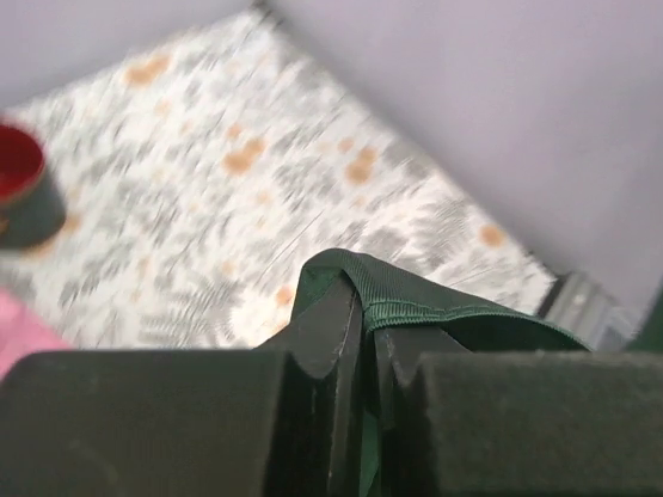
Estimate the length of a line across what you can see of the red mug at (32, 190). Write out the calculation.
Real size ≈ 12.2 cm
Endpoints: (32, 136), (32, 245)
Size in pixels = 245 − 136 = 109 px
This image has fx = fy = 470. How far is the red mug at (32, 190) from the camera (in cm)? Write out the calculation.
Distance = focal length × real size ÷ size in pixels = 470 × 12.2 ÷ 109 = 52.6 cm
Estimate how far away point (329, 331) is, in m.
0.088
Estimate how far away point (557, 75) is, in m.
0.620
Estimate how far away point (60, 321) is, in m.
0.499
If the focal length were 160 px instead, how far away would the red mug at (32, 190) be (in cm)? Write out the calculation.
Distance = focal length × real size ÷ size in pixels = 160 × 12.2 ÷ 109 = 17.9 cm
